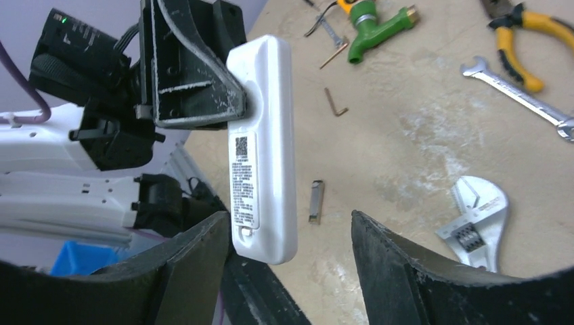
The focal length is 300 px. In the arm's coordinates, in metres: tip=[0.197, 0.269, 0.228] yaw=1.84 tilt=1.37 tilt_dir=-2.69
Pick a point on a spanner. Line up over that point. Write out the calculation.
Spanner: at (553, 112)
Going straight down, the gripper lands at: (432, 266)
Offset right in the image: about 0.134 m
Offset up in the image: about 0.116 m
Image right, in the arm's axes = (cos(yaw), sin(yaw)) = (cos(1.84), sin(1.84)) = (-0.266, 0.964)
Image up, in the arm's axes = (-sin(yaw), cos(yaw)) = (-0.964, -0.266)
Move = offset right * image right + offset up * image up = 0.134 * (-0.266, 0.964) + 0.116 * (-0.964, -0.266) = (-0.147, 0.098) m
Target = tip + move = (0.197, 0.269) + (-0.147, 0.098) = (0.050, 0.367) m
Distance to move = sqrt((-0.147)^2 + 0.098^2) = 0.177 m
Lined up before moving (within 0.02 m)? 0.177 >= 0.02, so no
